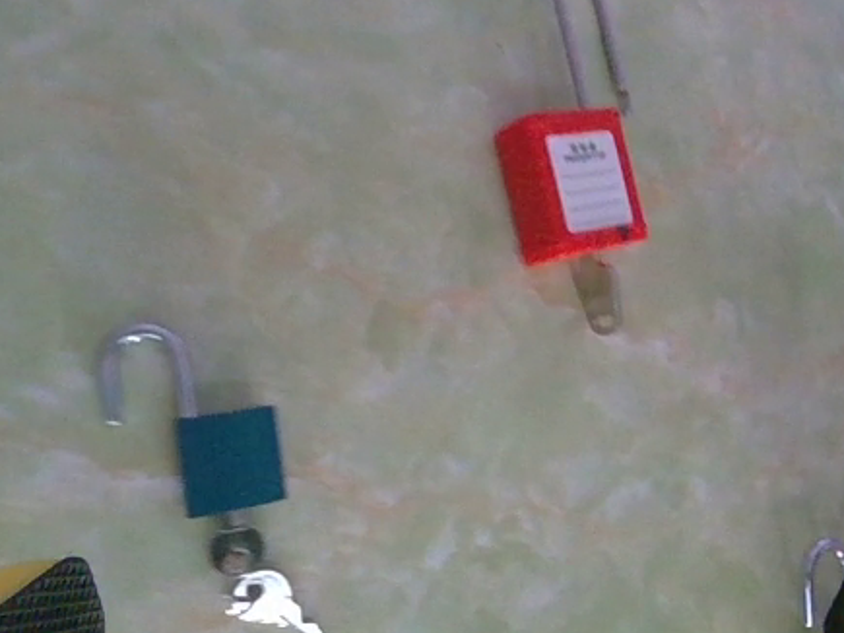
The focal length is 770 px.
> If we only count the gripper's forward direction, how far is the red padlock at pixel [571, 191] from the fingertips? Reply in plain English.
Measured along the approach axis, the fingertips are short of the red padlock at pixel [571, 191] by 16cm.
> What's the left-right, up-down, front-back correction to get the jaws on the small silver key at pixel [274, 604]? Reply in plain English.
I can touch the small silver key at pixel [274, 604] with my fingertips by moving 5cm to the left, 9cm down and 7cm forward.
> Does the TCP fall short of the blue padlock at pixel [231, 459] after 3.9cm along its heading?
yes
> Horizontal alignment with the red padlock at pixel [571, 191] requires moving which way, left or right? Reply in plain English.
Relative to the gripper, the red padlock at pixel [571, 191] is on the right.
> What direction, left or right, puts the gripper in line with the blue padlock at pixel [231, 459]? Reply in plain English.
With the gripper as reference, the blue padlock at pixel [231, 459] sits to the left.
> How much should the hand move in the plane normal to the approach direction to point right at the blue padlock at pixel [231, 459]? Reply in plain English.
The in-plane displacement from the gripper axis to the blue padlock at pixel [231, 459] amounts to 6cm to the left and 5cm down.
